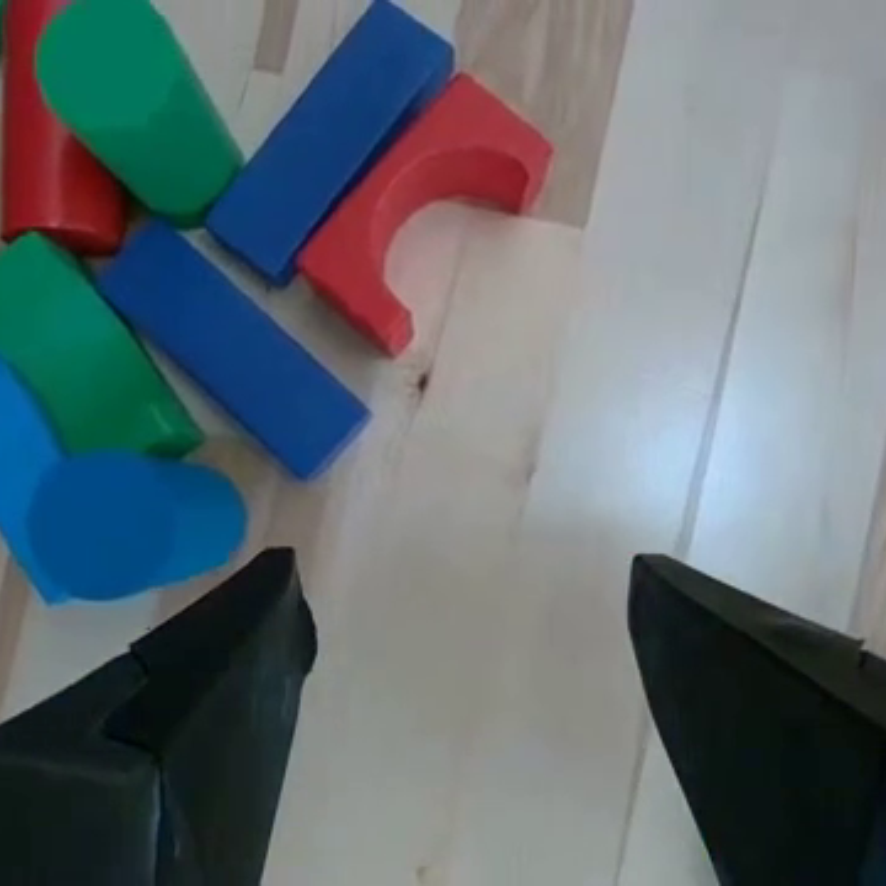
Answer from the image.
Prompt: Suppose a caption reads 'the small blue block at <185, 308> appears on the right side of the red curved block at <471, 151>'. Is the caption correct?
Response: No.

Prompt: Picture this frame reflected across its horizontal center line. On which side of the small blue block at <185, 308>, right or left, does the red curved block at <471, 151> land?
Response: Right.

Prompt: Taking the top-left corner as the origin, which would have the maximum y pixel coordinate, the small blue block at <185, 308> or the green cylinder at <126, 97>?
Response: The small blue block.

